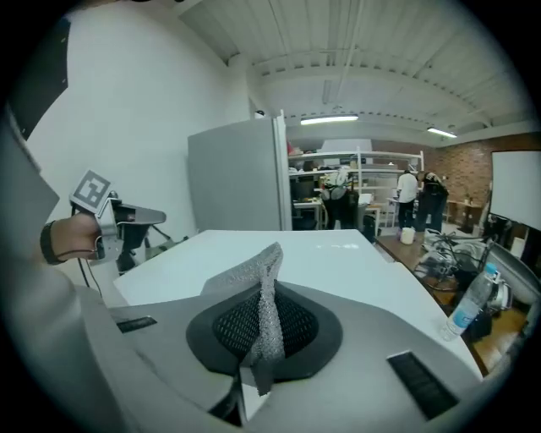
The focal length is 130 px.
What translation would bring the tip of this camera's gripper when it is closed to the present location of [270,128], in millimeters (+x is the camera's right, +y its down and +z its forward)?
(8, -486, 471)

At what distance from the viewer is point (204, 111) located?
2.968ft

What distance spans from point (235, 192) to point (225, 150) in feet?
0.774

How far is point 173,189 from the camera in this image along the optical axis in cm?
70.6

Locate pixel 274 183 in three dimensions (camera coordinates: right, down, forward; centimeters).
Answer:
(2.2, -15.6, 63.6)

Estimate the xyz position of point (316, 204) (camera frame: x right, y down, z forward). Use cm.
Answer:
(108.3, -25.0, 288.2)

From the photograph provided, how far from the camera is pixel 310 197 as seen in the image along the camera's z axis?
3.269m

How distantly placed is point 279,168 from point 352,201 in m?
1.245

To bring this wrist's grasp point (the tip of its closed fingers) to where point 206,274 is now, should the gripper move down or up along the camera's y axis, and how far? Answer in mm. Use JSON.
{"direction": "down", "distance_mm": 51}

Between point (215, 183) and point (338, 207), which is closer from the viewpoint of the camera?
point (215, 183)

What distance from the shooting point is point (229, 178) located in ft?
2.158

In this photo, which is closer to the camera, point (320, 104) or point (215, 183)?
point (215, 183)

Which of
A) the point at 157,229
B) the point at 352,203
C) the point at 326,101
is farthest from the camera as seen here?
the point at 326,101

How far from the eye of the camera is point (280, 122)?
55.6cm

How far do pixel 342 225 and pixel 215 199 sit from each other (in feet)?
5.304

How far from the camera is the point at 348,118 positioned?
221.3 centimetres

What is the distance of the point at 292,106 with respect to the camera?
2.553m

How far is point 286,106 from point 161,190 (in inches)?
130.34

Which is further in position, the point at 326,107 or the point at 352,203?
the point at 326,107

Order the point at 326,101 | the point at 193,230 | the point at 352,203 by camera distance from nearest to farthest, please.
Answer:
1. the point at 193,230
2. the point at 352,203
3. the point at 326,101

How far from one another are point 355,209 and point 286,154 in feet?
4.269

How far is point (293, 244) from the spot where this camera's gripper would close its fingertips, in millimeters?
176

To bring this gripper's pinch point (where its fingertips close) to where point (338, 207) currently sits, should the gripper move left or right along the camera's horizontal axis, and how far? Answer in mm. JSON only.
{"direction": "right", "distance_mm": 879}

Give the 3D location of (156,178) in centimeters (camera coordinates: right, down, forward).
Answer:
(-65.1, -20.9, 58.8)

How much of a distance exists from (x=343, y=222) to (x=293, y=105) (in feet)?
9.533

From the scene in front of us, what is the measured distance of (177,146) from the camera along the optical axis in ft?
2.303

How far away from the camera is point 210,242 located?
1.048ft
